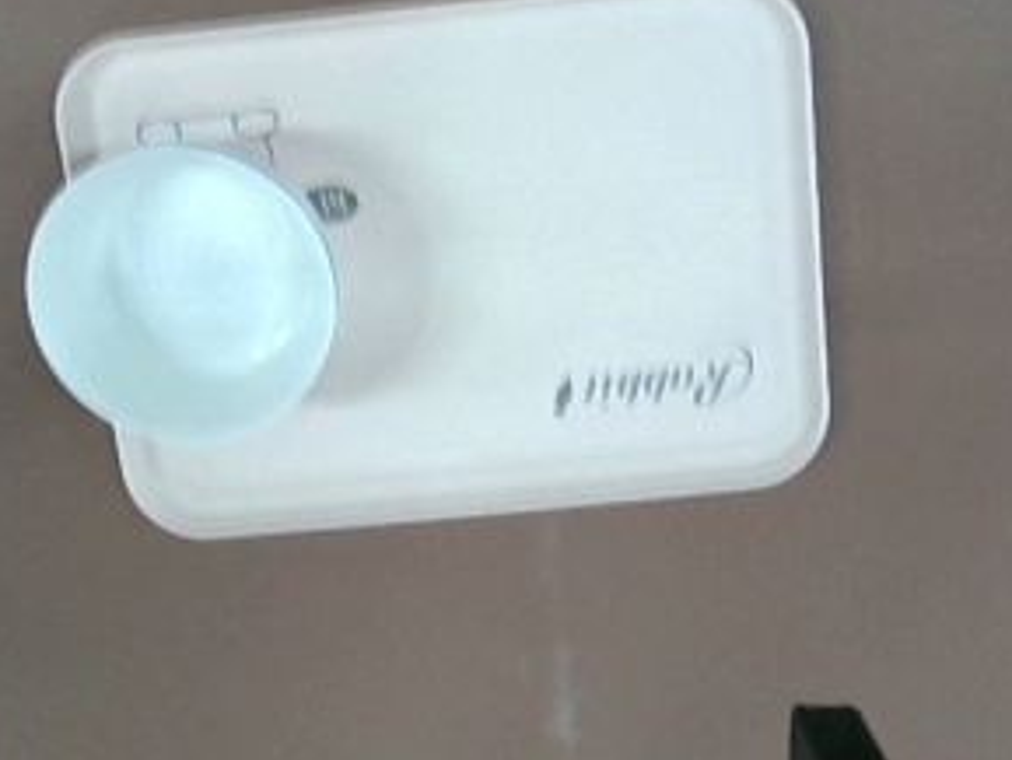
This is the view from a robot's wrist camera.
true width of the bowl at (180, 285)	120 mm
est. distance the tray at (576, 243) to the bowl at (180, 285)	165 mm
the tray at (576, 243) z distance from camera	569 mm
